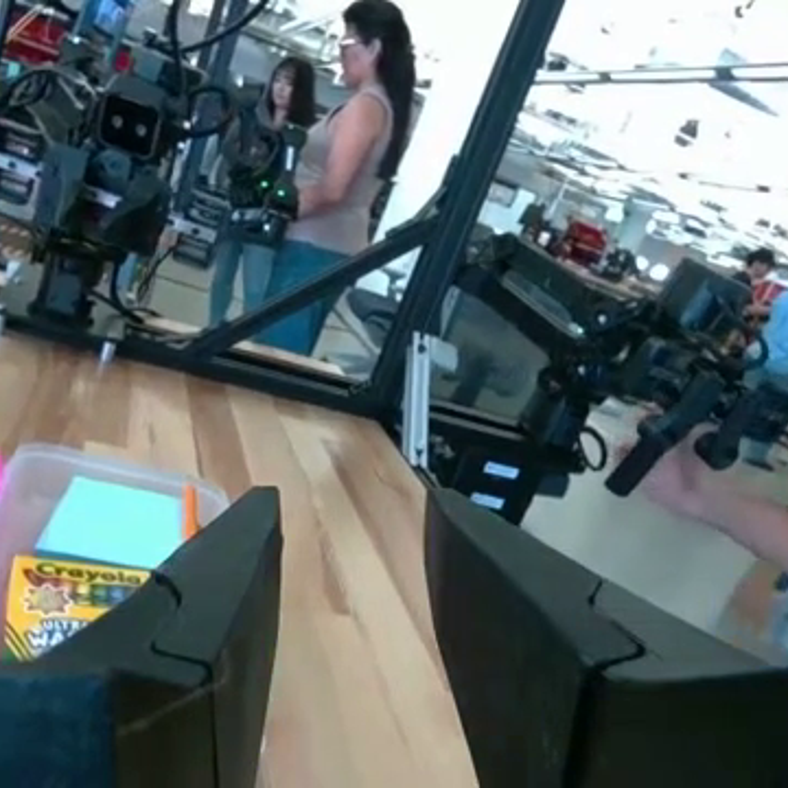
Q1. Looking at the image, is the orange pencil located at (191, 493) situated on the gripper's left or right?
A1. In the photo, the orange pencil located at (191, 493) is found to the left of the gripper.

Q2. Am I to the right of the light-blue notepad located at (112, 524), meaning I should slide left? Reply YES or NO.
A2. YES

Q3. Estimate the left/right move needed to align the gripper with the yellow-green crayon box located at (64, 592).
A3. I need to move sideways to line up with the yellow-green crayon box located at (64, 592), and the move is 11.6 centimetres left.

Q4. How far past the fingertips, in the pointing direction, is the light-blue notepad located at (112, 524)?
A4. The light-blue notepad located at (112, 524) lies ahead of the gripper tips, along the gripper axis, by 24.7 centimetres.

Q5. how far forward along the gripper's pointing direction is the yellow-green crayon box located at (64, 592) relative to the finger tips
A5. Only counting the approach direction, the yellow-green crayon box located at (64, 592) is forward of the fingertip plane by 17.0 centimetres.

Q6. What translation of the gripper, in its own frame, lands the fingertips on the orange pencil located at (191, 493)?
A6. In the end effector's own frame, reaching the orange pencil located at (191, 493) takes a move of 7.8 centimetres left, 14.7 centimetres down and 29.3 centimetres forward.

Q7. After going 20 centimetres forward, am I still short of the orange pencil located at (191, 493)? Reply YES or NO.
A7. YES

